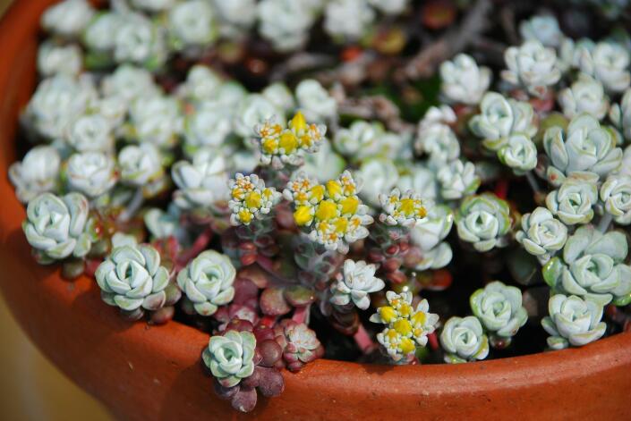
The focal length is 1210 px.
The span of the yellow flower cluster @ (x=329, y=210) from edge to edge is 26 millimetres.
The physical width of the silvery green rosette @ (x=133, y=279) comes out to 22 millimetres.
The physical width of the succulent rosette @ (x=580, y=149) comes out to 23 millimetres.
